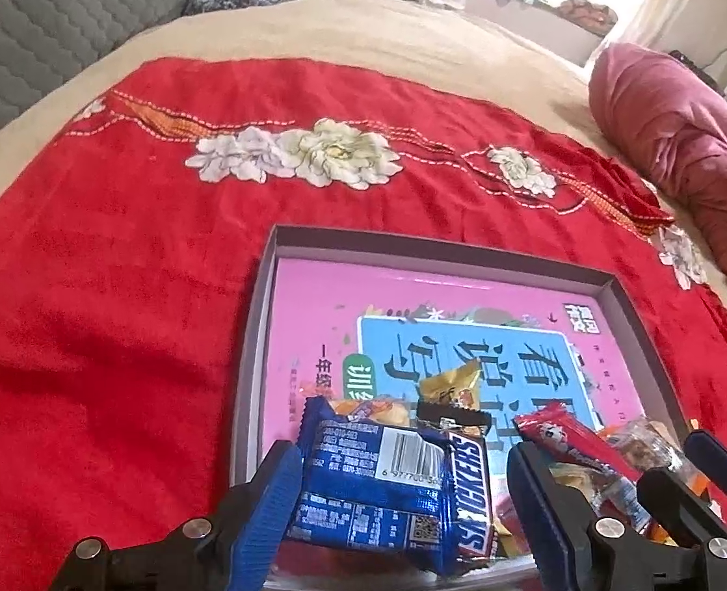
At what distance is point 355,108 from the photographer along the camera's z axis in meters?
0.46

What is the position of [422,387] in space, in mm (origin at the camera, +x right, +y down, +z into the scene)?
(35, 55, 232)

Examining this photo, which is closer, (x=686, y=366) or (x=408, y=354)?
(x=408, y=354)

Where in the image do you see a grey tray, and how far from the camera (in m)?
[260,315], 0.235 m

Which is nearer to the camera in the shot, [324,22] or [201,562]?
[201,562]

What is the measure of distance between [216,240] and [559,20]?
9.826 feet

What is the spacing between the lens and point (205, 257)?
26.4 cm

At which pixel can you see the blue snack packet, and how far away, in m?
(374, 486), 0.139 m

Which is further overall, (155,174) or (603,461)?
(155,174)

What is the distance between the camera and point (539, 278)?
1.037ft

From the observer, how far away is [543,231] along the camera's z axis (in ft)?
1.23

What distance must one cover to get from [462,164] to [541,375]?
0.819 ft

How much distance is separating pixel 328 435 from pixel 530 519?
0.09m

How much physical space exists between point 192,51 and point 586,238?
665mm

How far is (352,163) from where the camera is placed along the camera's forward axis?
14.89 inches

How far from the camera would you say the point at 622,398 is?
0.847 feet

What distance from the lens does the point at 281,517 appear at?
91 millimetres

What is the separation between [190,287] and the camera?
24.4 centimetres

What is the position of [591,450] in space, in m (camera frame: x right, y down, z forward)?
(0.127, 0.085, 0.186)
